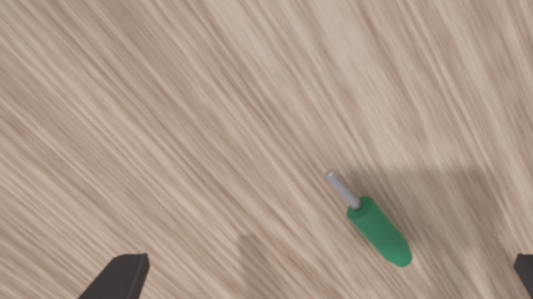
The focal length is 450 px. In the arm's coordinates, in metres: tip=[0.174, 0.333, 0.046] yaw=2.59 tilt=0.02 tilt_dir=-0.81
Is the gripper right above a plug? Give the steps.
Plug: at (372, 223)
Spot straight below the gripper: (322, 137)
Gap right in the picture ~ 0.017 m
Gap up in the picture ~ -0.027 m
Picture right, in the arm's axes = (cos(yaw), sin(yaw)) = (cos(2.59), sin(2.59)) = (-0.852, 0.524)
Picture up, in the arm's axes = (-sin(yaw), cos(yaw)) = (-0.524, -0.852)
Move = gap right * picture right + gap up * picture up = 0.017 * (-0.852, 0.524) + (-0.027) * (-0.524, -0.852) = (0.000, 0.032) m
Target = tip + move = (0.174, 0.333) + (0.000, 0.032) = (0.174, 0.365) m
Distance to move = sqrt(0.000**2 + 0.032**2) = 0.032 m
Lined up (within 0.02 m)? 0.032 >= 0.02, so no
